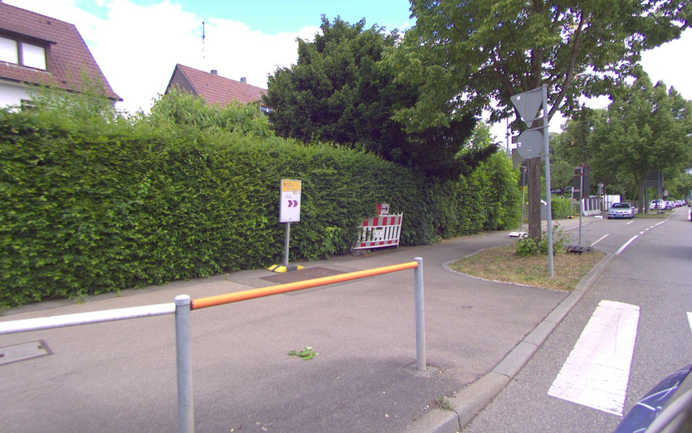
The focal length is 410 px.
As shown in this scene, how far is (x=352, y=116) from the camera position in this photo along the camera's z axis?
12.6 meters

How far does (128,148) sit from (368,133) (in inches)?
380

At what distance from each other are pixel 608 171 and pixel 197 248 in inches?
2023

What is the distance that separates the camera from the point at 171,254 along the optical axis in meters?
6.84

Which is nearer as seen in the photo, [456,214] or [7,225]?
[7,225]

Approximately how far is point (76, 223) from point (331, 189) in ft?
18.1

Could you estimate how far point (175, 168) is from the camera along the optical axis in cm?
673

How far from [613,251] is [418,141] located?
19.9 ft

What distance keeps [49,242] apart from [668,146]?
45312 mm

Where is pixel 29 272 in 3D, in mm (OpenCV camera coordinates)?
(-4363, 746, 5401)

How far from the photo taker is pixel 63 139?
18.4ft

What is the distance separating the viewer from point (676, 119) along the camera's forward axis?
36.3 meters

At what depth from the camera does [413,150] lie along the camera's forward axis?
12.8 m

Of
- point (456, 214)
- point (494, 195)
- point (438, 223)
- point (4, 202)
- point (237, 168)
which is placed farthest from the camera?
point (494, 195)

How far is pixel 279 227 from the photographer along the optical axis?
873 centimetres

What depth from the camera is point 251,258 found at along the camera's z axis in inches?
325

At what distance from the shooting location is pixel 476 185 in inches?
671

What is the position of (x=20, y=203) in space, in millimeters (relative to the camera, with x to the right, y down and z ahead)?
(-4314, -160, 5161)

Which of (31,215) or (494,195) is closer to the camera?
(31,215)

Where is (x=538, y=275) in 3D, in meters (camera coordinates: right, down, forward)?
(3.62, 1.07, 7.93)

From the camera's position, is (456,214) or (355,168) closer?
(355,168)

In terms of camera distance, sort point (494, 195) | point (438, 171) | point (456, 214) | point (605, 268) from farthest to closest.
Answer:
point (494, 195) > point (456, 214) > point (438, 171) > point (605, 268)

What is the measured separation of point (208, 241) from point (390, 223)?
19.6ft
